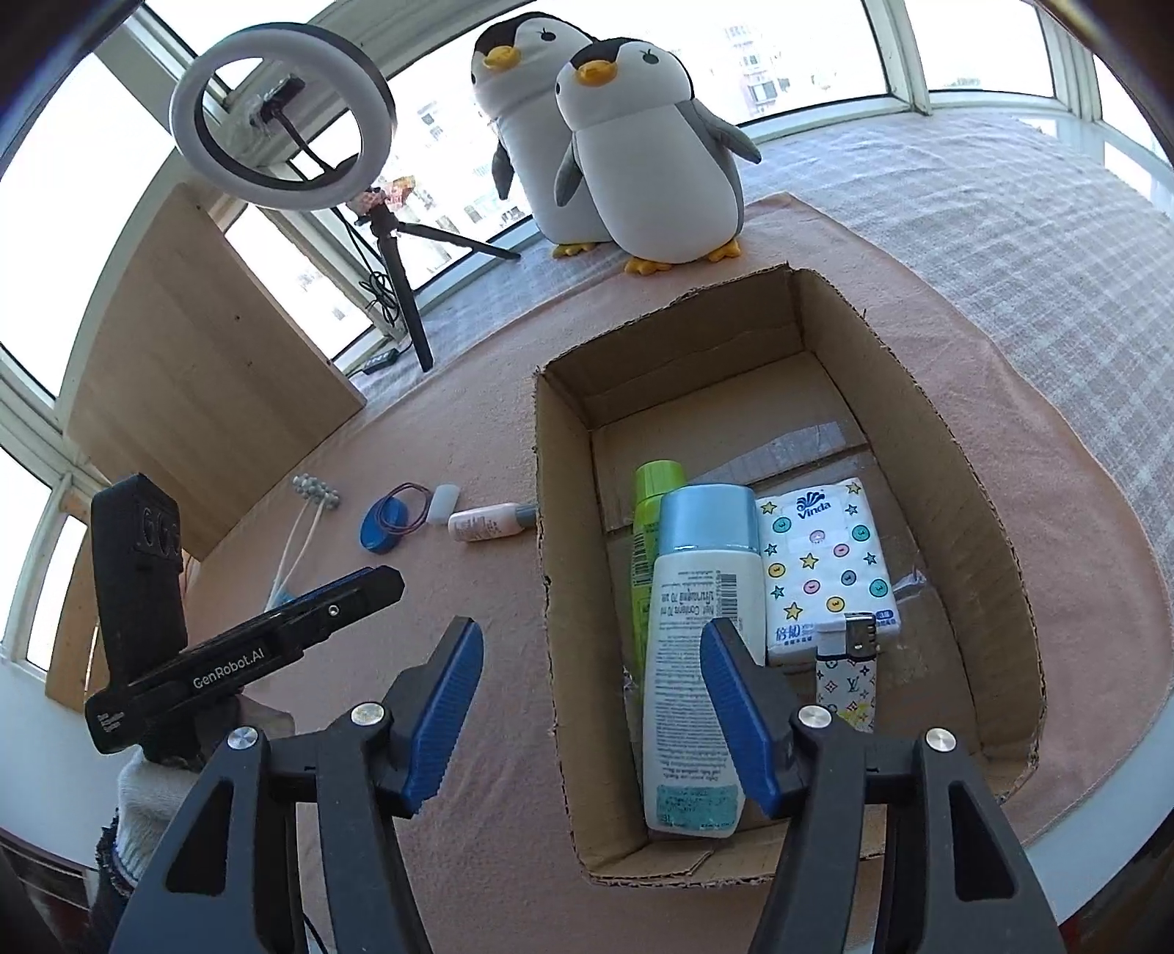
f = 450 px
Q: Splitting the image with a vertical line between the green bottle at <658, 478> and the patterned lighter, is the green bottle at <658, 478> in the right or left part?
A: Left
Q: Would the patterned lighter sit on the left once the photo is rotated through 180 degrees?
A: Yes
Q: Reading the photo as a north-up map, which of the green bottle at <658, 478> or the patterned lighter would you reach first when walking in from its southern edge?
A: The patterned lighter
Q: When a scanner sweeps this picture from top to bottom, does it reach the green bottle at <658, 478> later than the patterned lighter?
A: No
